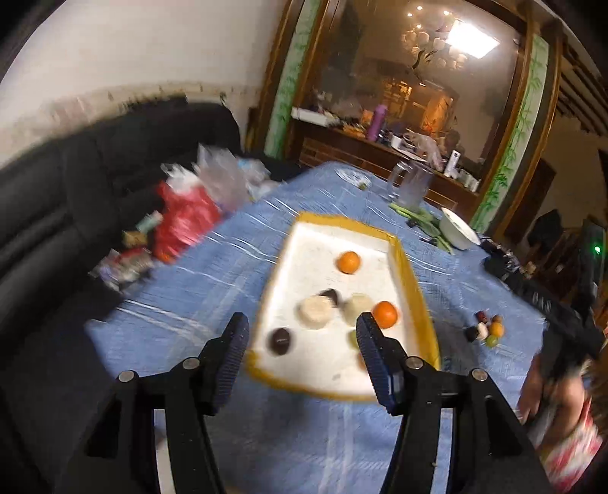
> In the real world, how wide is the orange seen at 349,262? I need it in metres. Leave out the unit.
0.035
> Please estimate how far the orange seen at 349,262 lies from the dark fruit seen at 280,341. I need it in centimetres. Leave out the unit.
16.6
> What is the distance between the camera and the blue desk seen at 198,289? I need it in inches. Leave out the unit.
9.3
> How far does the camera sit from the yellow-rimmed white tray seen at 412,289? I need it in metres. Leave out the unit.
0.302
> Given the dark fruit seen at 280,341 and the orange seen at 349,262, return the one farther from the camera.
orange
